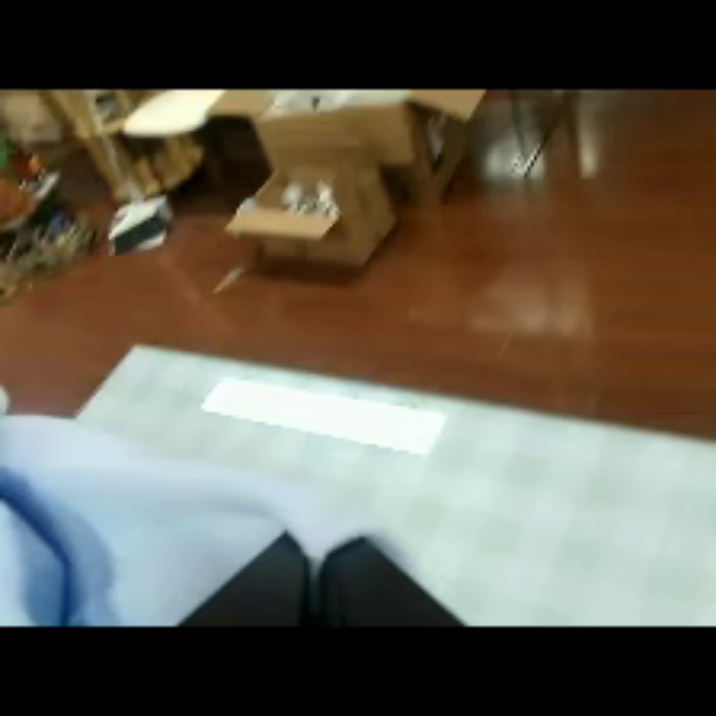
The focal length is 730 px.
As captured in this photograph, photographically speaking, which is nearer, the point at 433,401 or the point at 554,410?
the point at 433,401

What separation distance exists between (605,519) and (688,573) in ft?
0.259

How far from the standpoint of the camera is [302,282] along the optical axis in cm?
217.3

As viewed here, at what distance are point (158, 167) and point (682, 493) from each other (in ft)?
8.065

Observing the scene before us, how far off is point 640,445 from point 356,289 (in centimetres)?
143.2

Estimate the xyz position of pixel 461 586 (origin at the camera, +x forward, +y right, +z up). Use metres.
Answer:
(0.653, 0.135, -0.167)

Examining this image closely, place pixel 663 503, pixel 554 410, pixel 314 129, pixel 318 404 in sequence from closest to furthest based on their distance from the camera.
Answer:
pixel 663 503
pixel 318 404
pixel 554 410
pixel 314 129

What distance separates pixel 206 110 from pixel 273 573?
2.389 m

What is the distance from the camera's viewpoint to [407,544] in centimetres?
70.0

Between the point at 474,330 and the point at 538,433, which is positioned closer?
the point at 538,433

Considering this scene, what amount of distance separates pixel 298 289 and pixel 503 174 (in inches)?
27.98

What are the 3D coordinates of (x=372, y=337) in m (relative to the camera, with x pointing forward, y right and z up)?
(1.910, 0.162, 0.162)

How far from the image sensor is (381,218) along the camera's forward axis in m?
2.214

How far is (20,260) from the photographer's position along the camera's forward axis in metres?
2.569

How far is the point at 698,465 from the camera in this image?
656 millimetres

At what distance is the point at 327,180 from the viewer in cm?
223.0

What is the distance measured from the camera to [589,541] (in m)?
0.641

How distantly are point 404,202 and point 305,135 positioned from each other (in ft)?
1.206

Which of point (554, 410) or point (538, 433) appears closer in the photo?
point (538, 433)

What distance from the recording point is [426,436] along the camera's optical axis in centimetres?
78.1

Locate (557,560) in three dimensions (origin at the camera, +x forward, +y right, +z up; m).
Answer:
(0.639, 0.215, -0.141)

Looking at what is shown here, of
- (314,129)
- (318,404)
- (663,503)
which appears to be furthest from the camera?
(314,129)

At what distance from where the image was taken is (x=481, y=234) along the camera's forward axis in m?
2.046
